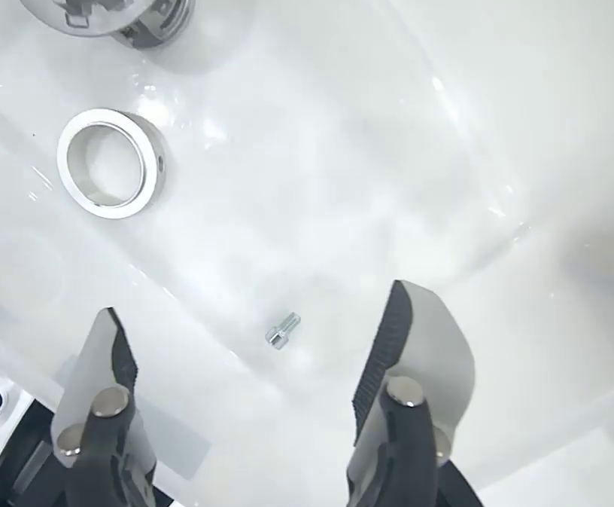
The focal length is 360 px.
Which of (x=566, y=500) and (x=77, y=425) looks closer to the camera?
(x=77, y=425)

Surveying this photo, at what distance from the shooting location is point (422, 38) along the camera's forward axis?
0.539 feet

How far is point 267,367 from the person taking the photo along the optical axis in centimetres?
21.7

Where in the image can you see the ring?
(111, 163)

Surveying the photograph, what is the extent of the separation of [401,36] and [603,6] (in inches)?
3.45

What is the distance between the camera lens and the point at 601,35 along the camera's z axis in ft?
0.540

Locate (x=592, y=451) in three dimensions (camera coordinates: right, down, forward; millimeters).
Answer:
(198, 137, 249)

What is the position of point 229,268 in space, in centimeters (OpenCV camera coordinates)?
(-4.3, 0.9, 19.8)

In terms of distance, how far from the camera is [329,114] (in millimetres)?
174

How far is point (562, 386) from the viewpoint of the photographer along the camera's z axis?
5.49 inches

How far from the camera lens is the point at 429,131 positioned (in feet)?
0.577

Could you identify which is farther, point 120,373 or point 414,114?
point 414,114

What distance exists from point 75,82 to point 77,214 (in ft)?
0.218

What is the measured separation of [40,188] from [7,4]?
0.283 feet

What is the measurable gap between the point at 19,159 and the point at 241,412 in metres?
0.190

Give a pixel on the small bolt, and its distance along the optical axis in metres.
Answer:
(283, 328), 0.208 metres

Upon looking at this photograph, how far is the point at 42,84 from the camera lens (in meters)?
0.165

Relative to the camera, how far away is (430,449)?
72 millimetres
